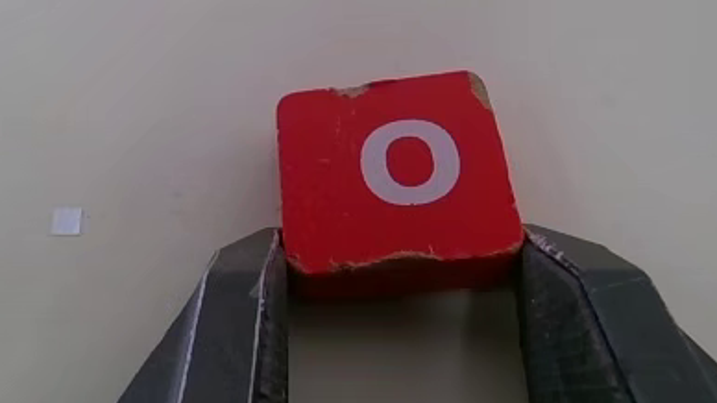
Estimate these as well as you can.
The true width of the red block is 3.0 cm.
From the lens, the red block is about 9.7 cm away.
